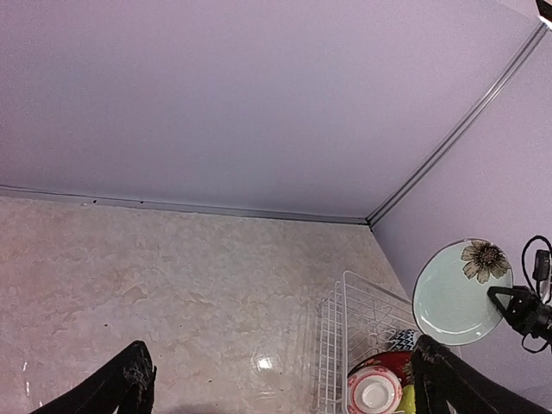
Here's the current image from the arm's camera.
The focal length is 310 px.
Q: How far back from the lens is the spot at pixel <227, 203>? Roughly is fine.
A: 0.74 m
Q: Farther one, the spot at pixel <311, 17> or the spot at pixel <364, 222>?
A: The spot at pixel <364, 222>
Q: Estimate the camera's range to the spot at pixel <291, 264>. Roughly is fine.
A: 0.71 m
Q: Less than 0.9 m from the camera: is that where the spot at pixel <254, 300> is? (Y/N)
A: Y
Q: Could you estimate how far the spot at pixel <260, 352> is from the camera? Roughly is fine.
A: 0.51 m
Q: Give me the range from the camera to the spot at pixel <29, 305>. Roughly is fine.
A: 0.34 m
